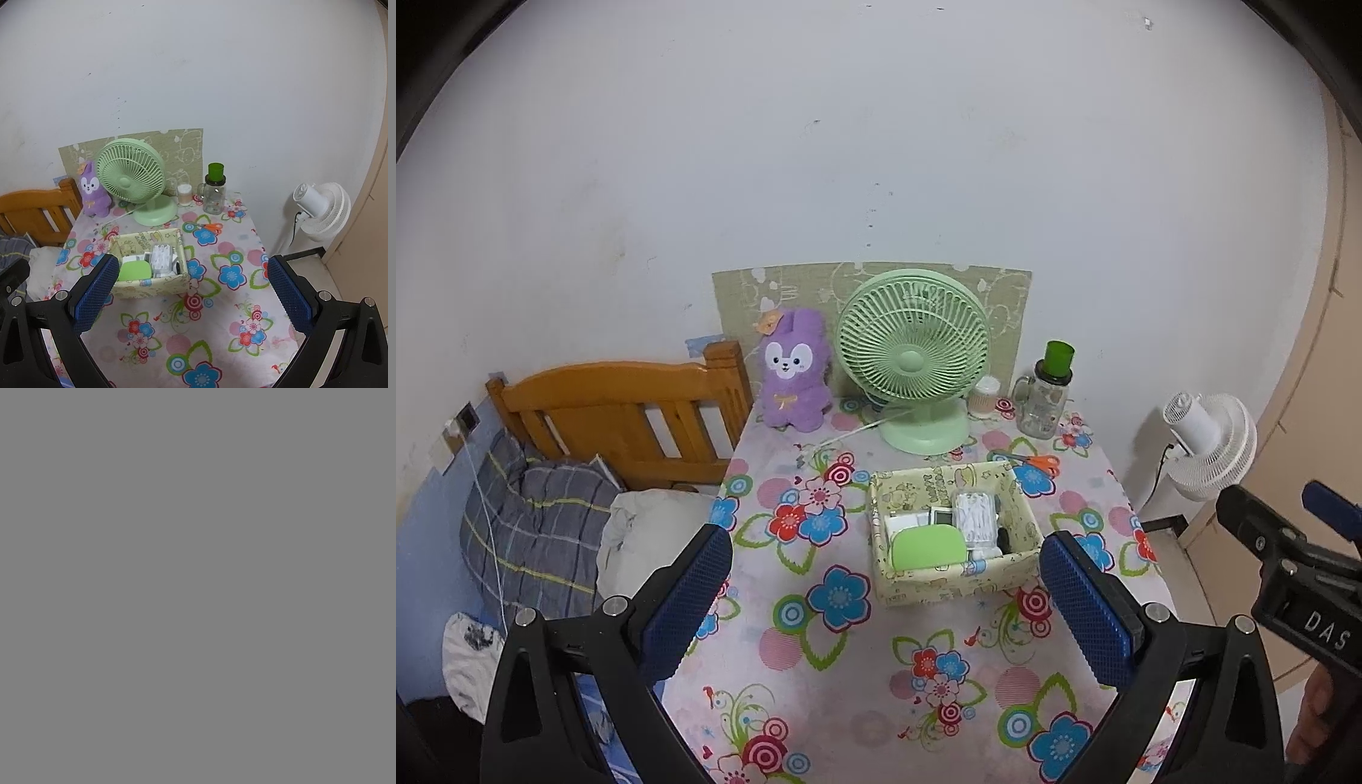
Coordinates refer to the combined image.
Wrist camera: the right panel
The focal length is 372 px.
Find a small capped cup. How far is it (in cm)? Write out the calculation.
Location: (985, 396)
Edge pixels: (977, 416), (989, 375)
Apparent size = sqrt((989 - 977)^2 + (416 - 375)^2) = 43 px
Real size ≈ 8.4 cm
Distance from the camera = focal length * real size / apparent size = 372 * 8.4 / 43 = 72.7 cm
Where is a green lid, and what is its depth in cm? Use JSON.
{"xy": [1058, 359], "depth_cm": 57.7}
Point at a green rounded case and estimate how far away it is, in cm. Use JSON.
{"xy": [929, 546], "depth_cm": 43.7}
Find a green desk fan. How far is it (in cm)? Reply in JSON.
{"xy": [914, 363], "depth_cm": 48.4}
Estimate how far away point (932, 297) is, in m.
0.434
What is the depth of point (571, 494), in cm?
70.6
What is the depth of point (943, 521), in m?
0.505
